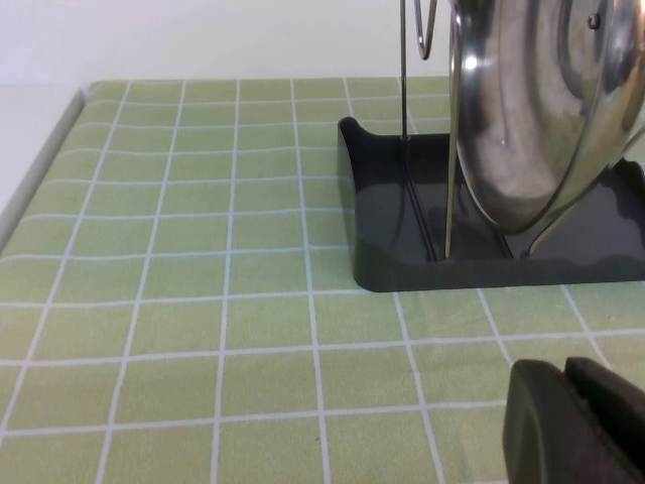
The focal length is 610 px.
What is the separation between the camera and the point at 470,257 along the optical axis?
41.1 cm

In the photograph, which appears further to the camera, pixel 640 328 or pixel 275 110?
pixel 275 110

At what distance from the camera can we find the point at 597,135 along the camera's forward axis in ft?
0.893

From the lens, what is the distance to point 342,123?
1.634ft

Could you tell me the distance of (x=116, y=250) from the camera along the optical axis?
0.416 meters

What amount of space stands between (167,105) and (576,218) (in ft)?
1.263

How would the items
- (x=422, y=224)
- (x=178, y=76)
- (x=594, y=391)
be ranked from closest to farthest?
(x=594, y=391) < (x=422, y=224) < (x=178, y=76)

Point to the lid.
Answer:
(544, 112)

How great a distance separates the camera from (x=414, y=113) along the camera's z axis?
0.586 m

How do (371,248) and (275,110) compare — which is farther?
(275,110)

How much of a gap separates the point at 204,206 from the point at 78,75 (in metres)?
0.277

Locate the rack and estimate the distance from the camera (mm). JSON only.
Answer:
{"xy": [403, 232], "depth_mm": 435}

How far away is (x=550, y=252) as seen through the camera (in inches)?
16.45

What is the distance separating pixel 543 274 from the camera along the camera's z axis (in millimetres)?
384

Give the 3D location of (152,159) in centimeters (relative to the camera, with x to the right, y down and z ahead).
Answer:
(-14.0, -7.6, 51.4)

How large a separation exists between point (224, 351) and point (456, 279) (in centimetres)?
14.9

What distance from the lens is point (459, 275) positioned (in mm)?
379

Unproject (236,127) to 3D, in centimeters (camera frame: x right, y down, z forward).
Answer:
(-7.6, -11.3, 56.1)

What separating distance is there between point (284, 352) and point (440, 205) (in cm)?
18.7
